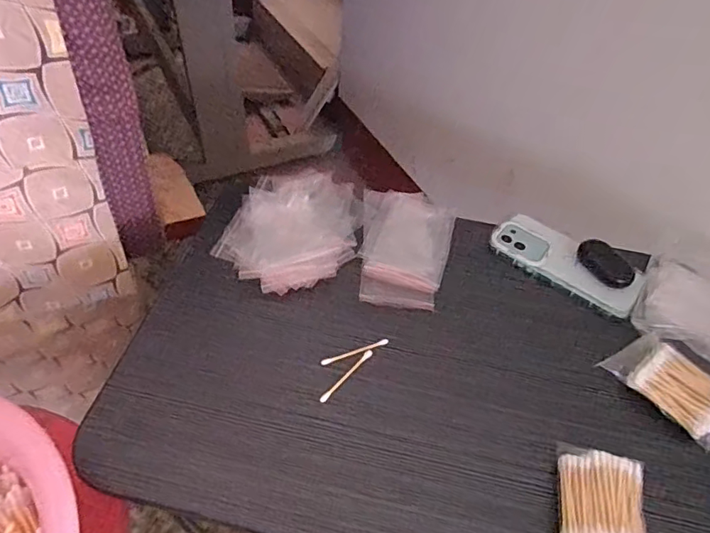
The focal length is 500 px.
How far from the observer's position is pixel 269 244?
1.774 feet

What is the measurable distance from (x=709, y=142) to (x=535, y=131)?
0.268 metres

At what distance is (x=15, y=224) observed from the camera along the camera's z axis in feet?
1.695

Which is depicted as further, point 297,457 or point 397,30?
point 397,30

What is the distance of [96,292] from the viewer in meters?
0.625

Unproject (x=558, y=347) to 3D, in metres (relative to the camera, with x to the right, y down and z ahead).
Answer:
(0.203, 0.081, 0.498)

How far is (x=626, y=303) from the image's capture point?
0.523m

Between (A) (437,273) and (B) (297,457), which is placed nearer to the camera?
(B) (297,457)

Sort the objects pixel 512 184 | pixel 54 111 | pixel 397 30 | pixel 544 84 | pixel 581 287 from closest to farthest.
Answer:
pixel 54 111, pixel 581 287, pixel 544 84, pixel 512 184, pixel 397 30

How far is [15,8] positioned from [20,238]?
9.33 inches

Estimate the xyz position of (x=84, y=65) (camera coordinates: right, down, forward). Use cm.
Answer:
(-25.1, -18.6, 46.3)

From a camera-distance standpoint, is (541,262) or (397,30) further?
(397,30)

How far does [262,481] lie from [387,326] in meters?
0.186

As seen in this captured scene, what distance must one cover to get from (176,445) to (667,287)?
0.504m

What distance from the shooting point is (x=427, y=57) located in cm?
104.5

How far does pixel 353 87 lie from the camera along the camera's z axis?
4.161ft

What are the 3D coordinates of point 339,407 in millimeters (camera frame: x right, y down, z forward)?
(-14, 127, 448)

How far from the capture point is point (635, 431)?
0.455 meters

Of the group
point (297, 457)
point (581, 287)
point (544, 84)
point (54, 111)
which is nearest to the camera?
point (297, 457)

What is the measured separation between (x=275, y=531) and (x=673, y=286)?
1.498ft

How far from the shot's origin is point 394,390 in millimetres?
458

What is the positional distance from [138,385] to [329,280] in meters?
0.209

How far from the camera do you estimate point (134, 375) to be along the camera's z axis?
1.463ft
